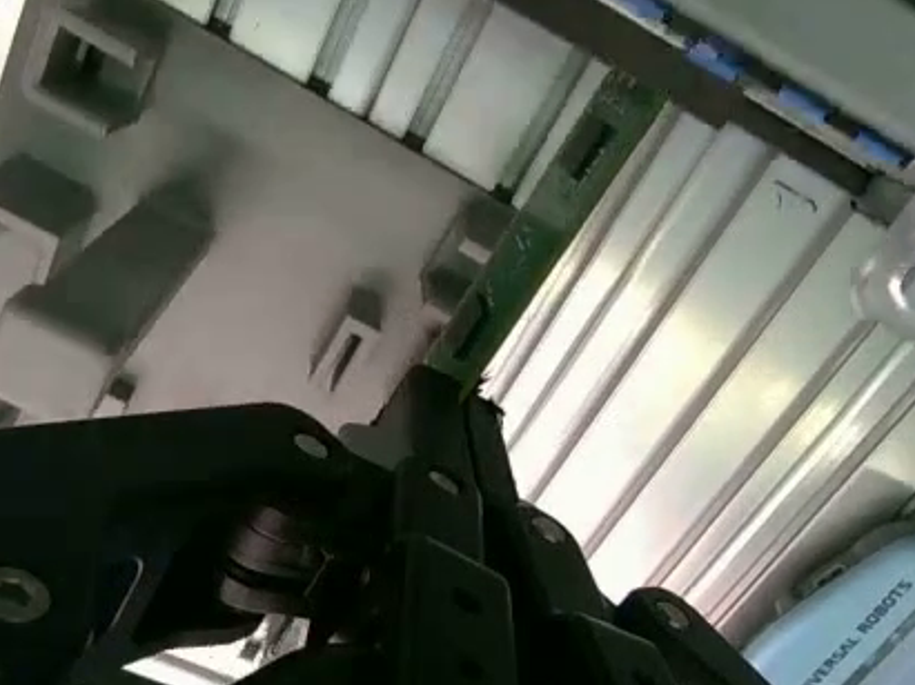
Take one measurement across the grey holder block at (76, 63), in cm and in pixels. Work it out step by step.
True size: about 4.3 cm
Endpoints: (31, 49), (150, 86)
Size in pixels = sqrt((150 - 31)^2 + (86 - 49)^2) = 125 px
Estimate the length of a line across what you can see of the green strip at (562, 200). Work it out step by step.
True size: about 6.0 cm
Endpoints: (450, 372), (639, 84)
Size in pixels = sqrt((639 - 450)^2 + (372 - 84)^2) = 344 px
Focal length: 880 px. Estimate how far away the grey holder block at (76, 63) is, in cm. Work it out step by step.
Depth = focal length * true size / size in pixels = 880 * 4.3 / 125 = 30.3 cm
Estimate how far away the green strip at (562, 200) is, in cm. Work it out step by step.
Depth = focal length * true size / size in pixels = 880 * 6.0 / 344 = 15.3 cm
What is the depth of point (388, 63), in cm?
31.4
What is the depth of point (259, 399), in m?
0.377
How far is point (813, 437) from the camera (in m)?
0.387
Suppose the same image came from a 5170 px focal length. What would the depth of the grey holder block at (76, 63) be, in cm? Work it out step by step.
Depth = focal length * true size / size in pixels = 5170 * 4.3 / 125 = 177.8 cm
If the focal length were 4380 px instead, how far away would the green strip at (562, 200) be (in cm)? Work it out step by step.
Depth = focal length * true size / size in pixels = 4380 * 6.0 / 344 = 76.4 cm
